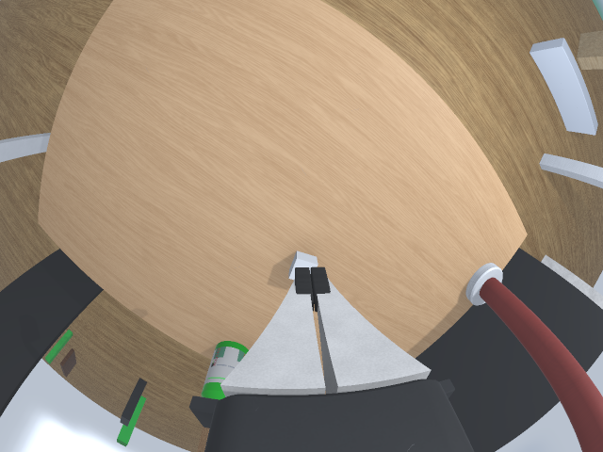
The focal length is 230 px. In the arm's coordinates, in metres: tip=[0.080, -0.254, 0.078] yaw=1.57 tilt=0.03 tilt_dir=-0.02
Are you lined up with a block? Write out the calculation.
Block: at (301, 262)
Spot straight below the gripper: (302, 209)
Gap right in the image ~ -0.002 m
Gap up in the image ~ -0.064 m
Image right, in the arm's axes = (cos(yaw), sin(yaw)) = (cos(1.57), sin(1.57)) = (0.001, 1.000)
Image up, in the arm's axes = (-sin(yaw), cos(yaw)) = (-1.000, 0.001)
Move = gap right * image right + gap up * image up = -0.002 * (0.001, 1.000) + (-0.064) * (-1.000, 0.001) = (0.064, -0.002) m
Target = tip + move = (0.080, -0.254) + (0.064, -0.002) = (0.144, -0.256) m
Distance to move = sqrt(0.064**2 + (-0.002)**2) = 0.064 m
Lined up (within 0.02 m)? 0.064 >= 0.02, so no
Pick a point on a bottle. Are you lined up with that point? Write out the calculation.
Bottle: at (221, 367)
Spot straight below the gripper: (302, 209)
Gap right in the image ~ -0.135 m
Gap up in the image ~ -0.248 m
Image right, in the arm's axes = (cos(yaw), sin(yaw)) = (cos(1.57), sin(1.57)) = (0.001, 1.000)
Image up, in the arm's axes = (-sin(yaw), cos(yaw)) = (-1.000, 0.001)
Move = gap right * image right + gap up * image up = -0.135 * (0.001, 1.000) + (-0.248) * (-1.000, 0.001) = (0.248, -0.135) m
Target = tip + move = (0.080, -0.254) + (0.248, -0.135) = (0.328, -0.389) m
Distance to move = sqrt(0.248**2 + (-0.135)**2) = 0.282 m
Lined up (within 0.02 m)? 0.282 >= 0.02, so no
